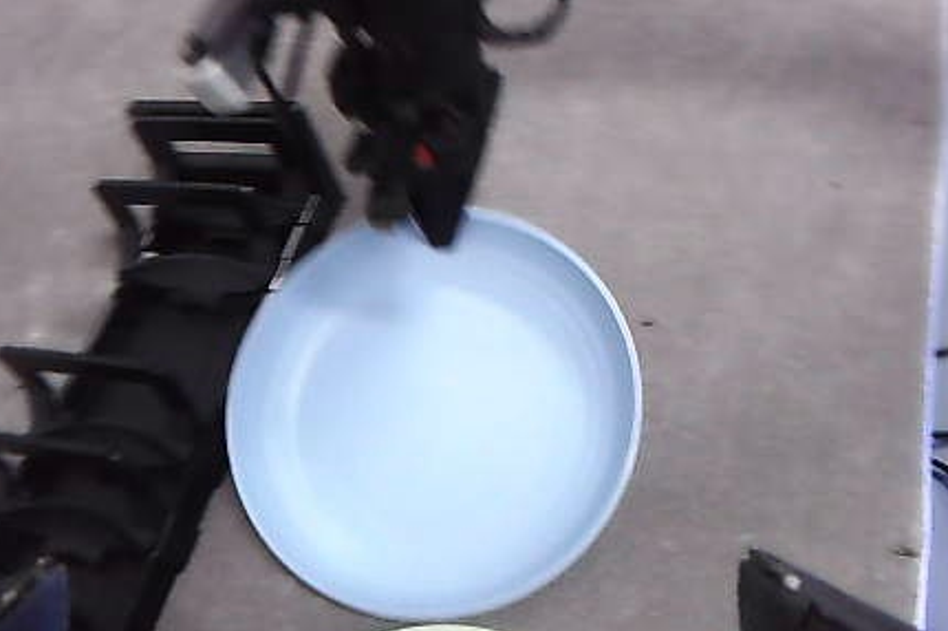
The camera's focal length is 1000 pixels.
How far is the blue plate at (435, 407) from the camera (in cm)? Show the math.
Real size: about 20.9 cm
Edge pixels: (231, 449), (641, 387)
Size in pixels = sqrt((641 - 231)^2 + (449 - 387)^2) = 415 px
Distance from the camera = focal length * real size / size in pixels = 1000 * 20.9 / 415 = 50.4 cm
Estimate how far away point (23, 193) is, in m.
0.715
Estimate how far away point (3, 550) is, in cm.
52.7
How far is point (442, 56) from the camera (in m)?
0.408
